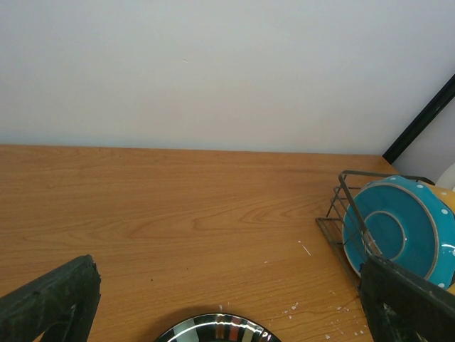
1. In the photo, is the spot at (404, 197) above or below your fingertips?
Above
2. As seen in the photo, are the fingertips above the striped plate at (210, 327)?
Yes
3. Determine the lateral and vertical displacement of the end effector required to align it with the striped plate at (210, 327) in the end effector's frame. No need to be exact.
Left 2 centimetres and down 24 centimetres
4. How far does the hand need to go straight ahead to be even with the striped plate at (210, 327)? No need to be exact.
16 centimetres
